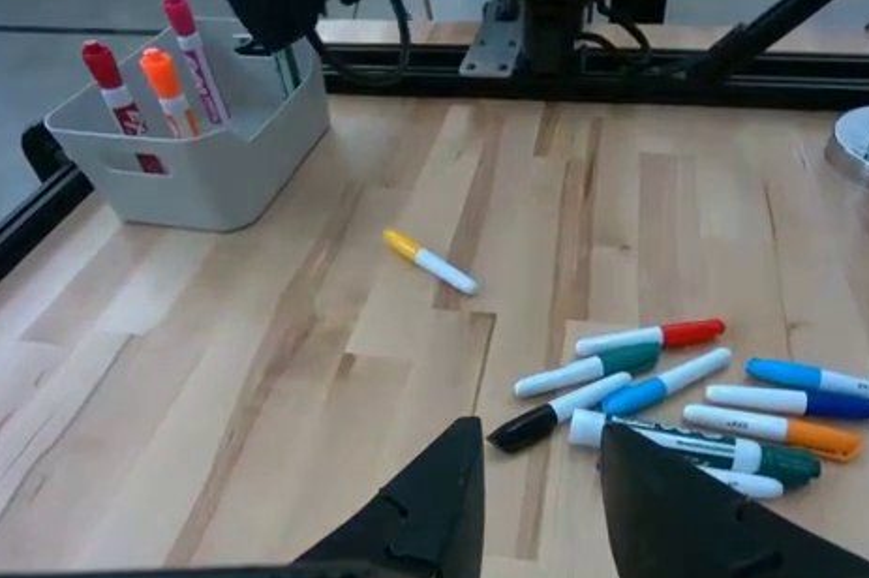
[request] Which side of the green marker @ 719,451 is its far side from the gripper, right or left, as the camera sees it?
[reply] right
[request] Would shifting the gripper to the right, as the camera sees it, shrink its sideways misalignment with the green marker @ 719,451?
[reply] yes
